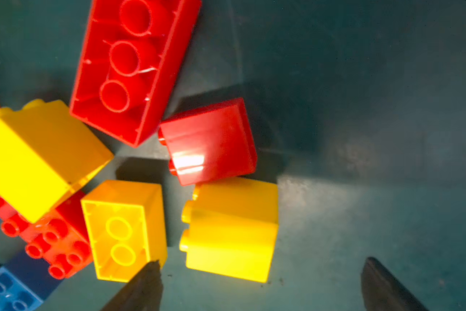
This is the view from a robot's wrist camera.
Prompt: Tell me which is closer to the gripper's fingertips, the binned yellow brick seen at (36, 153) or the small yellow lego seen at (231, 210).
Response: small yellow lego

Prompt: Please say which way the long red lego seen at (142, 17) must be moved horizontally for it to be centred in this photo.
Response: right

Prompt: On screen, is the long red lego seen at (142, 17) positioned down or up compared with the binned yellow brick seen at (36, 153)?
Response: up

Prompt: If the gripper moves 2 cm straight forward, do its fingertips undershoot the position level with the long red lego seen at (142, 17)?
Response: Yes

